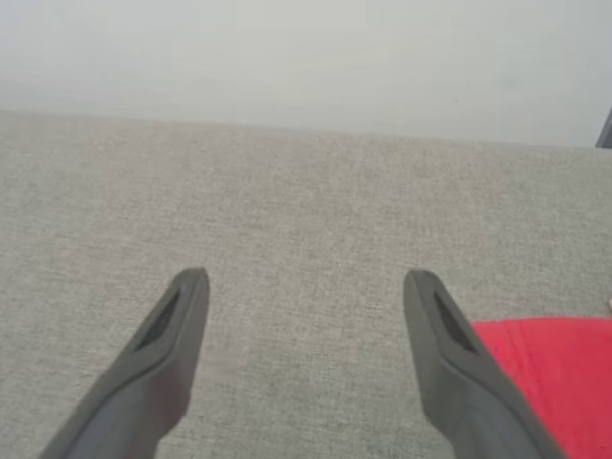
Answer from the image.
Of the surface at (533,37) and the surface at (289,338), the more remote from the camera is the surface at (533,37).
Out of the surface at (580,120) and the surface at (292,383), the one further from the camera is the surface at (580,120).
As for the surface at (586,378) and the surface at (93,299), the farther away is the surface at (93,299).
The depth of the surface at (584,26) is 17.3 in.
